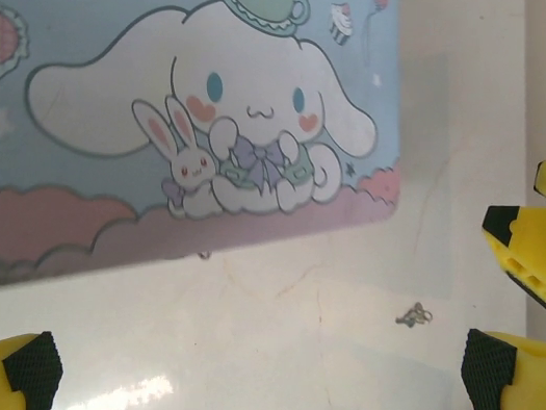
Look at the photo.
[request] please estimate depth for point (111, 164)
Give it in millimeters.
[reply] about 93 mm
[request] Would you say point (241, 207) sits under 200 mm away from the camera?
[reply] yep
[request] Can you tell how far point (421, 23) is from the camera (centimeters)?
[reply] about 35.7 cm
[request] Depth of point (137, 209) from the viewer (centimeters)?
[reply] about 9.8 cm
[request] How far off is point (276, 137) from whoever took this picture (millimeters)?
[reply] about 131 mm
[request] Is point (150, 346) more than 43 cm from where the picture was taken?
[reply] nope
